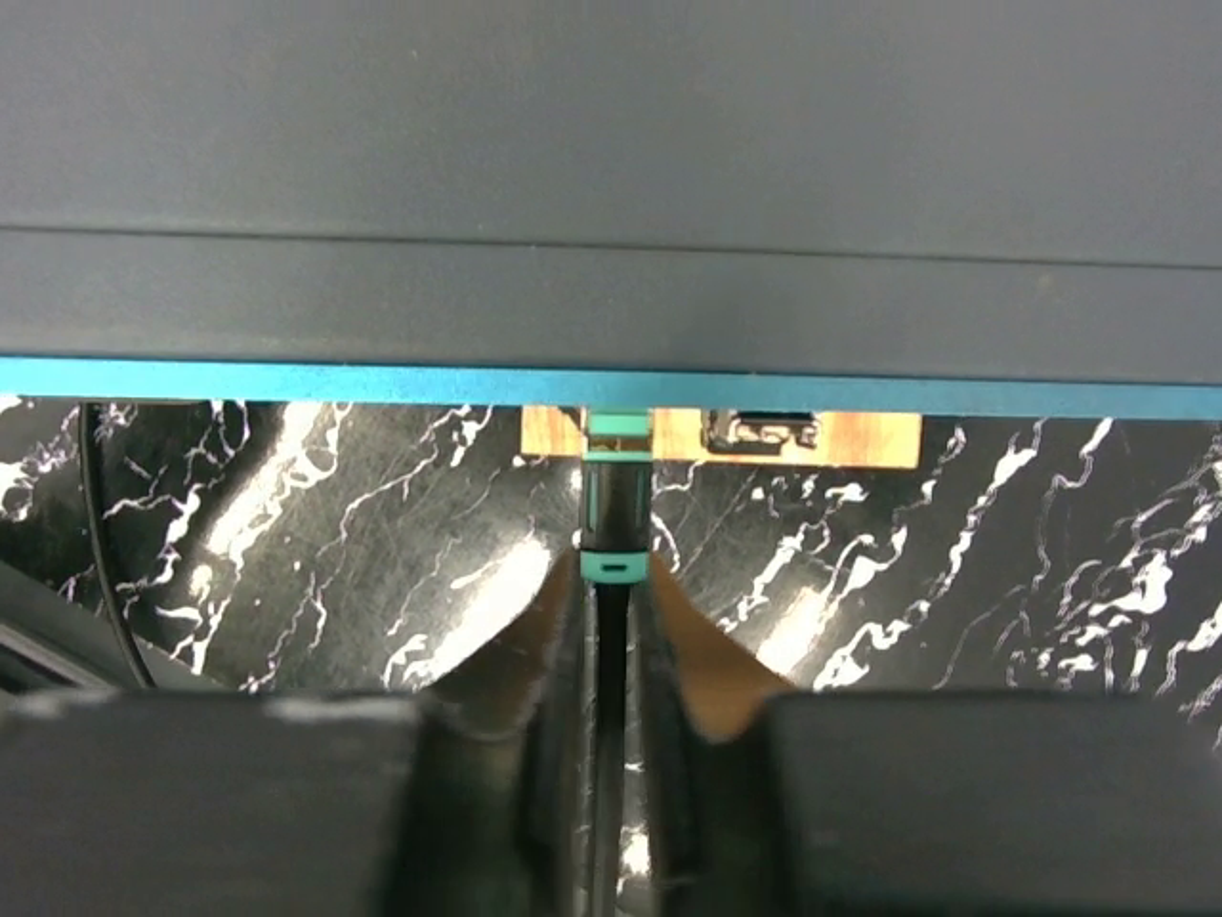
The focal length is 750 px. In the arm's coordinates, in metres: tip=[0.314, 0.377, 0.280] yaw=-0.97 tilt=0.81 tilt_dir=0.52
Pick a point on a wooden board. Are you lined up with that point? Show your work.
Wooden board: at (854, 440)
Where the gripper would land if lowered vertically: (609, 564)
Offset right in the image ≈ 0.157 m
Offset up in the image ≈ 0.015 m
Image right, in the arm's axes = (cos(yaw), sin(yaw)) = (cos(-0.97), sin(-0.97)) = (0.565, -0.825)
Image up, in the arm's axes = (-sin(yaw), cos(yaw)) = (0.825, 0.565)
Move = offset right × image right + offset up × image up = 0.157 × (0.565, -0.825) + 0.015 × (0.825, 0.565) = (0.101, -0.121) m
Goal = tip + move = (0.314, 0.377) + (0.101, -0.121) = (0.415, 0.256) m
Length of the move = √(0.101² + (-0.121)²) = 0.158 m
Lined up (within 0.02 m)? 0.158 ≥ 0.02, so no
